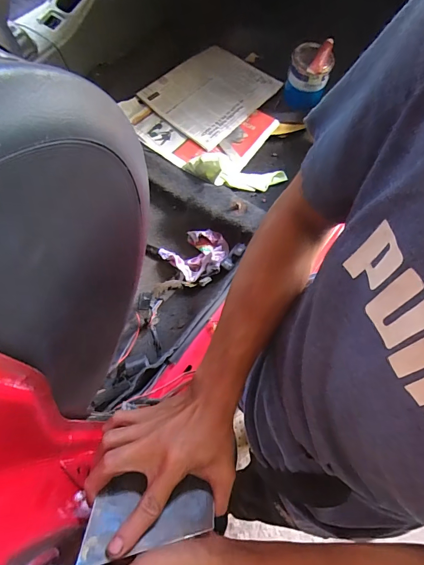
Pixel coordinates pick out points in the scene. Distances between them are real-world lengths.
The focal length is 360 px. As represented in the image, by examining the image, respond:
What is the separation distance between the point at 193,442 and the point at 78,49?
2.996 ft

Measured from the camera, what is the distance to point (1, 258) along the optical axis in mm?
175

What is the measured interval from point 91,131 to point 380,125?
7.17 inches

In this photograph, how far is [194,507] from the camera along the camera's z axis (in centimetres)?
30.3

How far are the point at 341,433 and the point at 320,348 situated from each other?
68 millimetres

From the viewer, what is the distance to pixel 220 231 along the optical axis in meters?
0.821

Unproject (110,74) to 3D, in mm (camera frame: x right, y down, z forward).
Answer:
(-268, -548, 935)

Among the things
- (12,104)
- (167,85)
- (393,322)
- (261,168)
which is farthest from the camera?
(167,85)

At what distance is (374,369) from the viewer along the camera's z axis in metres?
0.247

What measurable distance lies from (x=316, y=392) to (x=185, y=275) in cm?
53.1

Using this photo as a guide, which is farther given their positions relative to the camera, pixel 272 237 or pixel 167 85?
pixel 167 85

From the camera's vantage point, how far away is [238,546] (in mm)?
289

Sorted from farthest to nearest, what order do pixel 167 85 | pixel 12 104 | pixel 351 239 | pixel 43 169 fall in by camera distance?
1. pixel 167 85
2. pixel 351 239
3. pixel 43 169
4. pixel 12 104

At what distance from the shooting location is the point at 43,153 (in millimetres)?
171

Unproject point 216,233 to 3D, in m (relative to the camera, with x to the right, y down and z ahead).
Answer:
(0.010, -0.110, 0.805)

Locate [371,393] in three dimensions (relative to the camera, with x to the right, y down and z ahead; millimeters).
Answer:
(111, 77, 250)

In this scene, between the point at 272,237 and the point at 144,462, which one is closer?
the point at 144,462

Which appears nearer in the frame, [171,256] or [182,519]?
[182,519]

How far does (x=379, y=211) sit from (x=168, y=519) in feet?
0.932

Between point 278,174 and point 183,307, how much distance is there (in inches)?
16.14

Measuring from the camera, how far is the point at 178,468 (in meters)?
0.294

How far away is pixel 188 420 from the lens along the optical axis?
1.044ft

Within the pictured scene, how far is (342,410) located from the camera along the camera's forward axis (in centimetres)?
27.9
